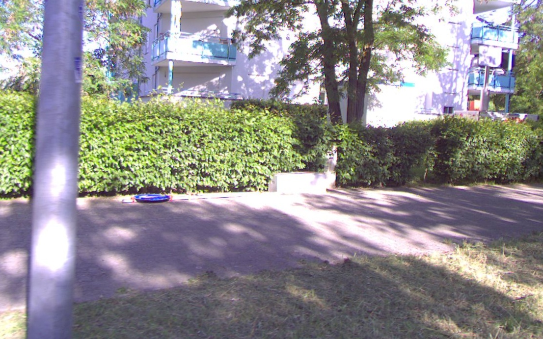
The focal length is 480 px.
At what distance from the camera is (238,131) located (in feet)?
27.6

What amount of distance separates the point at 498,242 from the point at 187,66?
21.3 meters

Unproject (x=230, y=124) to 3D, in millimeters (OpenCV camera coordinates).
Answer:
(-730, -748, 8310)

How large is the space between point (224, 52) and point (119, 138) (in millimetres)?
17072

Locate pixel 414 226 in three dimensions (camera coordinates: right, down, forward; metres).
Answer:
(1.93, 0.74, 6.86)

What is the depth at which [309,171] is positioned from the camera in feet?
30.4

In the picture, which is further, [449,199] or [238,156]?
[449,199]

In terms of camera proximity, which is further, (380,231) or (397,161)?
(397,161)

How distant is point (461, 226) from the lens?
7.05 metres

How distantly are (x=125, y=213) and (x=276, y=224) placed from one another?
1.99 metres

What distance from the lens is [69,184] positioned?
6.33ft

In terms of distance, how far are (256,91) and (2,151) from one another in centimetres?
1919

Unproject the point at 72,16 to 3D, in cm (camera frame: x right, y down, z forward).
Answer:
(-78, -58, 181)

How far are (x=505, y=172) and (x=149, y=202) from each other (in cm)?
963

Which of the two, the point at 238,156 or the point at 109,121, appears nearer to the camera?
the point at 109,121

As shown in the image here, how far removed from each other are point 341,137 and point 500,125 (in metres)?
4.93

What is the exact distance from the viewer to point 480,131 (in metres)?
11.8

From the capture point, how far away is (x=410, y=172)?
1113 centimetres

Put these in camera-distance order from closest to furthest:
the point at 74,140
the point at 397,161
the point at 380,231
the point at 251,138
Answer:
the point at 74,140, the point at 380,231, the point at 251,138, the point at 397,161

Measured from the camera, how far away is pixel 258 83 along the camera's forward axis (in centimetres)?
2516

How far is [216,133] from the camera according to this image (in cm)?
823

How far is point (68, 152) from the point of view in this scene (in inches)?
73.4

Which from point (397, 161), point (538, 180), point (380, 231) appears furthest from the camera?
point (538, 180)
